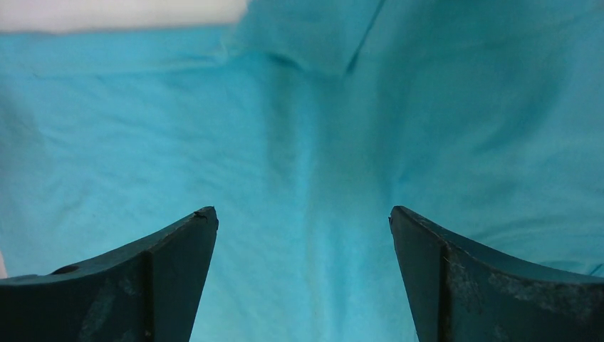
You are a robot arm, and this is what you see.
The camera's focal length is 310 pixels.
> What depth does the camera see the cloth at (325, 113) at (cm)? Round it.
19
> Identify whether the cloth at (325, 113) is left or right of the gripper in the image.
right
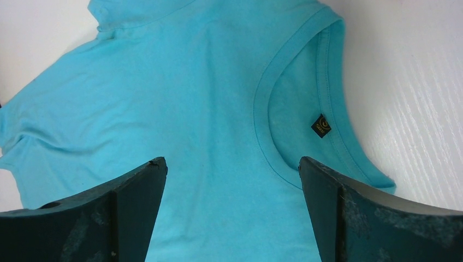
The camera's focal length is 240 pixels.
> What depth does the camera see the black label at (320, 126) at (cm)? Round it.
23
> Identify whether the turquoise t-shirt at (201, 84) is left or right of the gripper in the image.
left
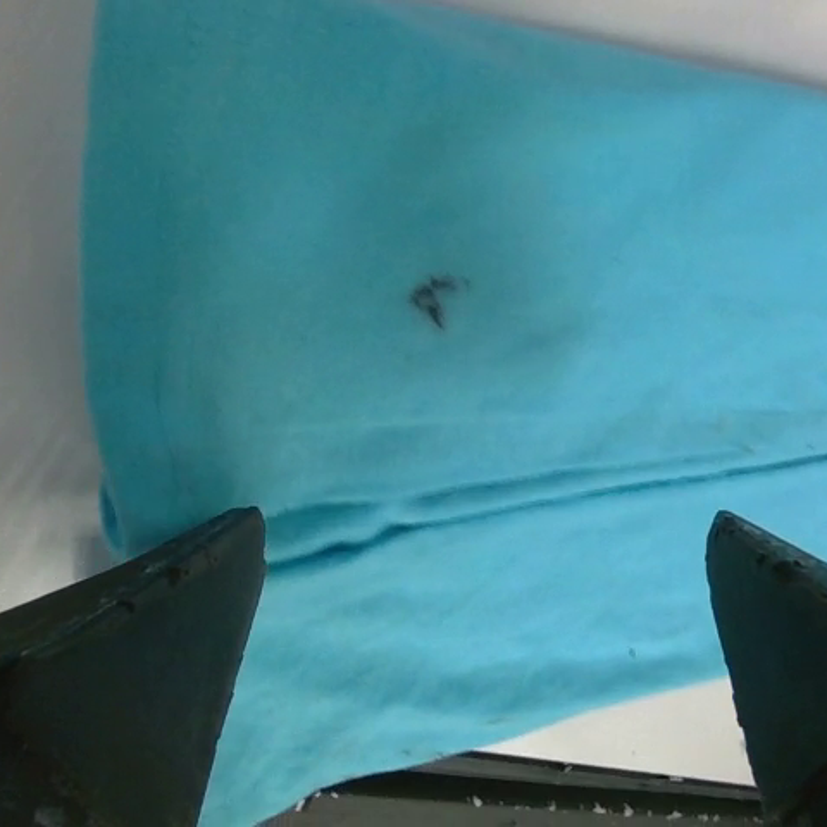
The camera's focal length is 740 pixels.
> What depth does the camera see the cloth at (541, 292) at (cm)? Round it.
17
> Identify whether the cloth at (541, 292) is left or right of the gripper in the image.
right
